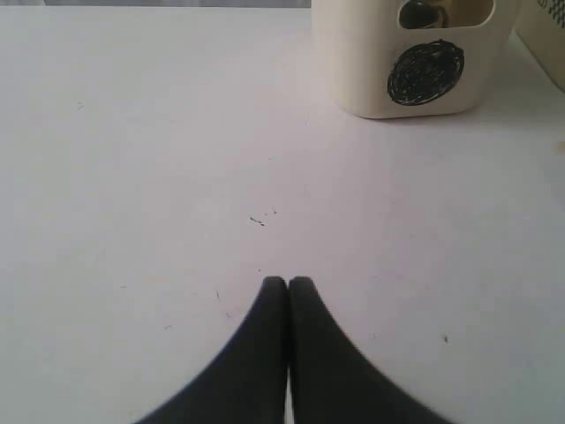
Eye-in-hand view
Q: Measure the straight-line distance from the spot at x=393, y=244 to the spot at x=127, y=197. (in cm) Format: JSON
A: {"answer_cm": 21}
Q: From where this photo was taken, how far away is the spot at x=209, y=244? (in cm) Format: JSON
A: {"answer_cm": 32}
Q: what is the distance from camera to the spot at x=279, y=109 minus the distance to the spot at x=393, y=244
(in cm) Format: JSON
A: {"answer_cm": 14}
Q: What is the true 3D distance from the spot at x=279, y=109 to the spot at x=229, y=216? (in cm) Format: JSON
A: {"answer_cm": 16}
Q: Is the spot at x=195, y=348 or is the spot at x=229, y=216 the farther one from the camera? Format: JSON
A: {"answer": "spot at x=229, y=216"}
